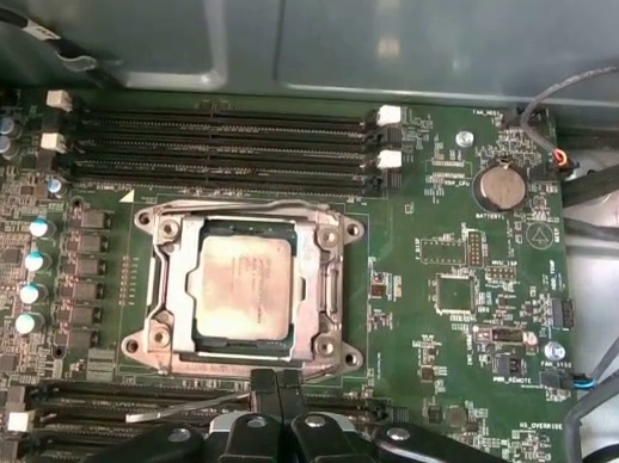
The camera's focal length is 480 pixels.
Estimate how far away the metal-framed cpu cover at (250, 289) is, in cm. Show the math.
Physical size ≈ 8.3 cm
Edge pixels: (149, 288), (342, 290)
Size in the image = √((342 - 149)² + (290 - 288)²) = 193 px
Distance = focal length × physical size / size in the image = 480 × 8.3 / 193 = 20.6 cm
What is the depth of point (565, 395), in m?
0.198
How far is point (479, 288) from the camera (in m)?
0.208
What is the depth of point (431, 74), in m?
0.203
